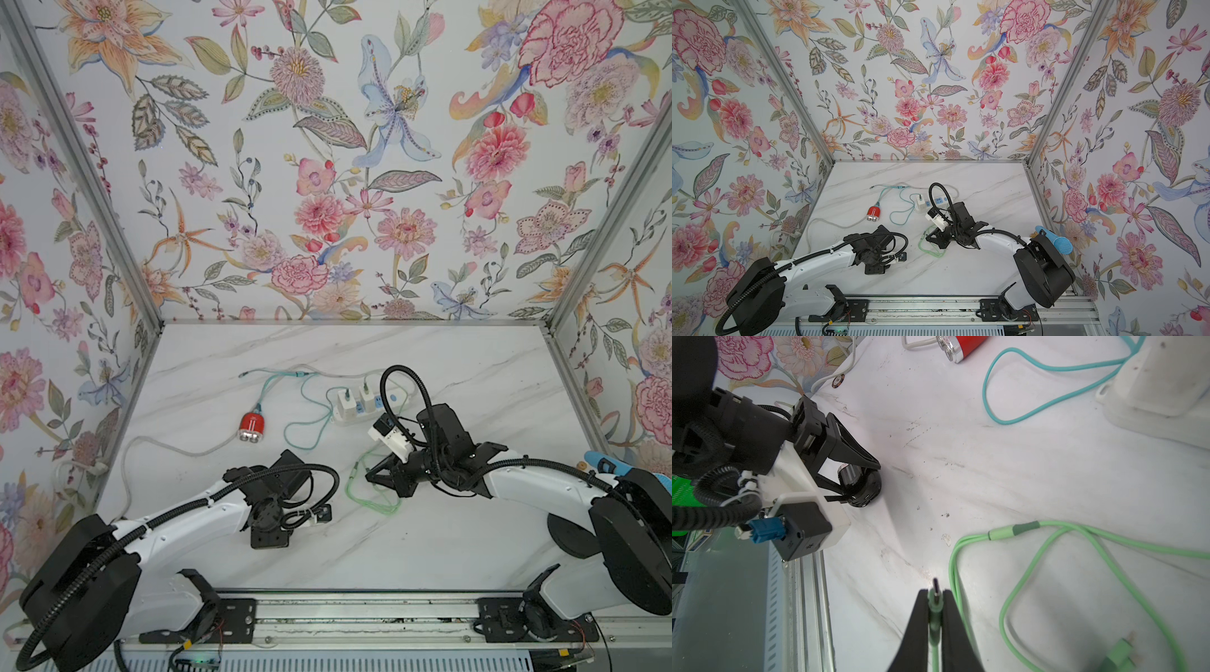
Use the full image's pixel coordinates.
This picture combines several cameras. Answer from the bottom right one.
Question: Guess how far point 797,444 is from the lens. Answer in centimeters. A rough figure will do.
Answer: approx. 17cm

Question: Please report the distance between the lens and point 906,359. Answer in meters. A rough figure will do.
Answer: approx. 0.34m

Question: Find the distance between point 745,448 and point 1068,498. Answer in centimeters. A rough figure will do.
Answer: approx. 26cm

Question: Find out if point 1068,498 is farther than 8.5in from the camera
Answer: no

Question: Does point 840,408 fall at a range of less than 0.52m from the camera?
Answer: yes

